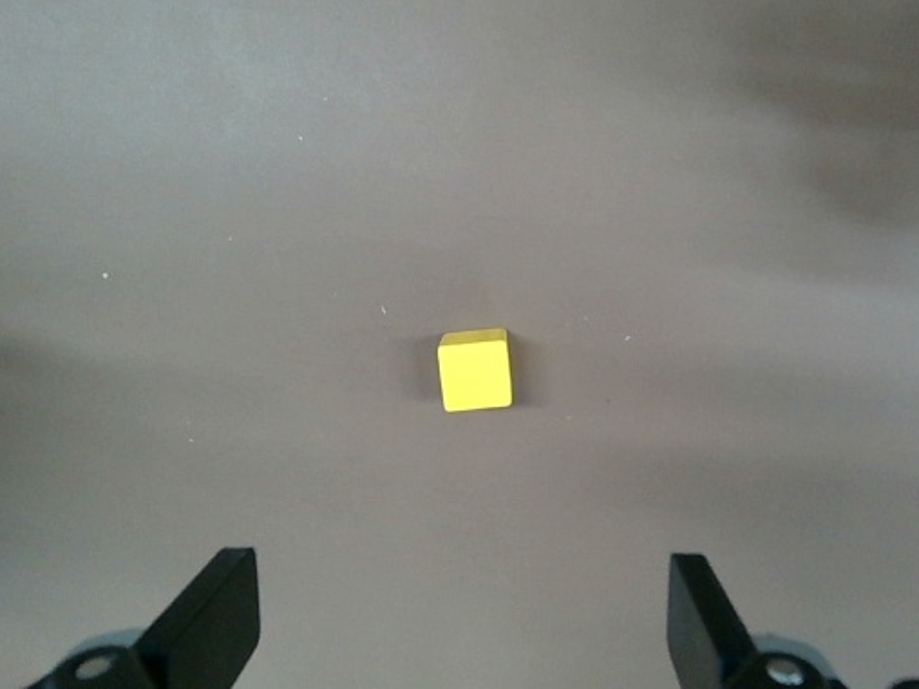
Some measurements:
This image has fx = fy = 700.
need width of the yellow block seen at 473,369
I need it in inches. 2in wide.
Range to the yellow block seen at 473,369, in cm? Around 51cm.
